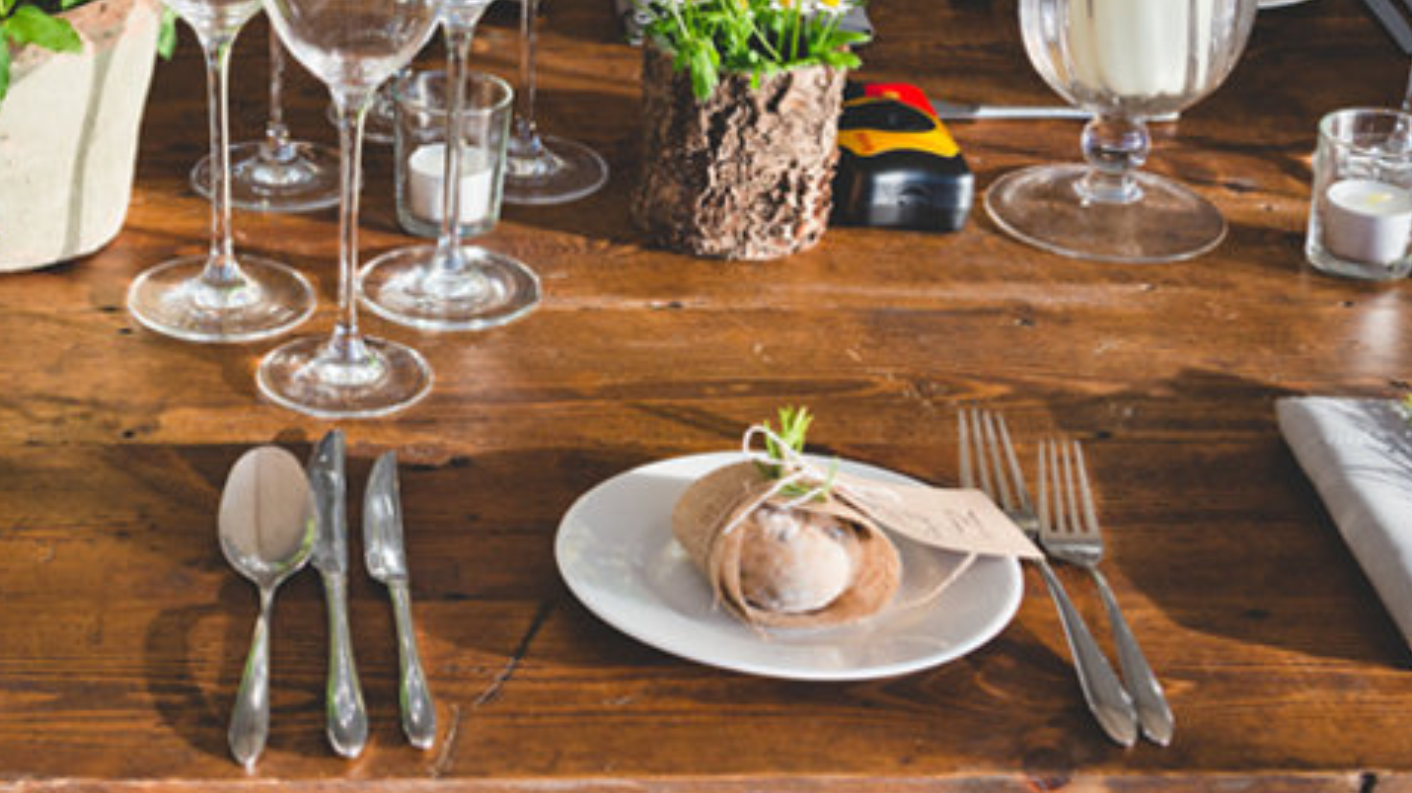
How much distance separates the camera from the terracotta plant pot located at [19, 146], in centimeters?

143.2 centimeters

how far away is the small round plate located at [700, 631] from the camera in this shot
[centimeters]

122.1 centimeters

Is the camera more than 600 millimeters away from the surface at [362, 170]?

yep

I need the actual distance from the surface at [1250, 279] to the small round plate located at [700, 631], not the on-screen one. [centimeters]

33.9 centimeters

